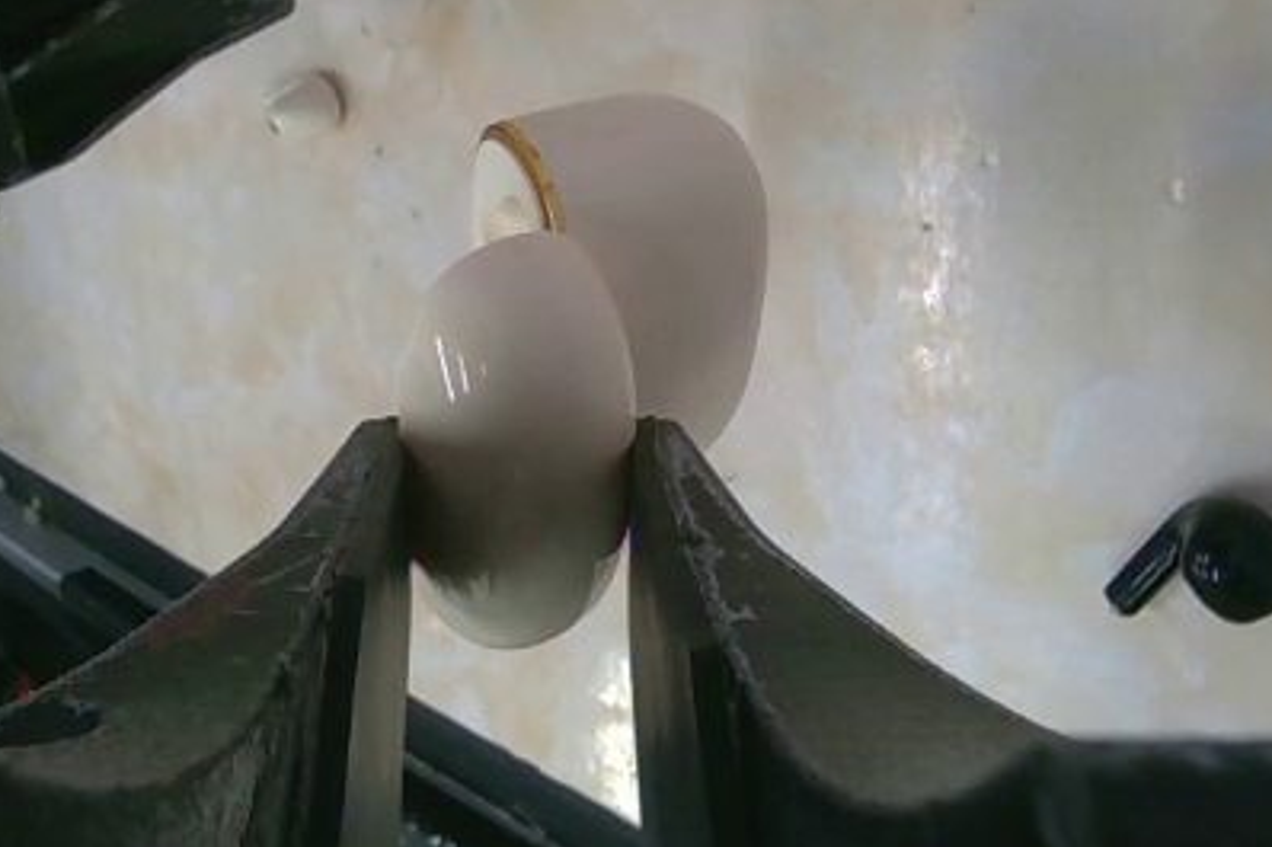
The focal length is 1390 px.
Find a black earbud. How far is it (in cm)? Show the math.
Pixel: (1219, 544)
Endpoints: (1205, 607), (1211, 495)
Size in pixels = √((1211 − 1205)² + (607 − 495)²) = 112 px
Physical size ≈ 1.6 cm
Distance from the camera = focal length × physical size ÷ size in pixels = 1390 × 1.6 ÷ 112 = 19.9 cm
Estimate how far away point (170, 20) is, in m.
0.293
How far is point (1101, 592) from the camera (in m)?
0.220
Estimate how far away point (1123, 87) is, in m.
0.202
